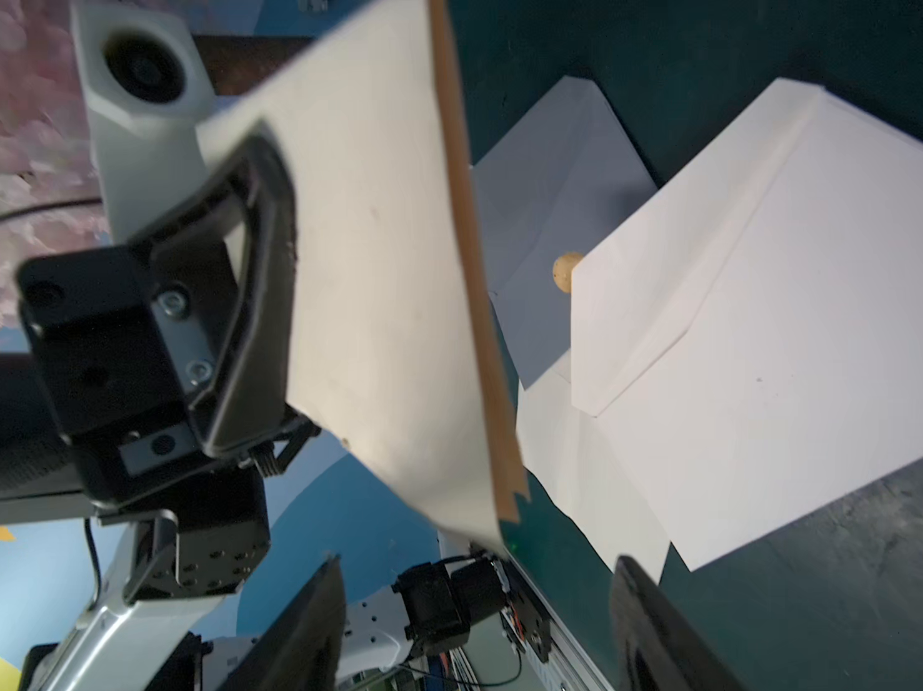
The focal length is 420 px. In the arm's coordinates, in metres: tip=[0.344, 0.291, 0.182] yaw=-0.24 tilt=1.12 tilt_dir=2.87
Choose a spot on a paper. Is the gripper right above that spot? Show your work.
Paper: pixel (562, 180)
Going straight down, the gripper lands at: (870, 405)
Offset right in the image ~ -0.197 m
Offset up in the image ~ 0.062 m
Image right, in the arm's axes = (cos(yaw), sin(yaw)) = (cos(-0.24), sin(-0.24)) = (0.971, -0.238)
Image up, in the arm's axes = (-sin(yaw), cos(yaw)) = (0.238, 0.971)
Move = offset right * image right + offset up * image up = -0.197 * (0.971, -0.238) + 0.062 * (0.238, 0.971) = (-0.177, 0.107) m
New position = tip + move = (0.344, 0.291) + (-0.177, 0.107) = (0.167, 0.398) m
Distance to move = sqrt((-0.177)**2 + 0.107**2) = 0.207 m
Lined up (within 0.02 m)? 0.207 >= 0.02, so no
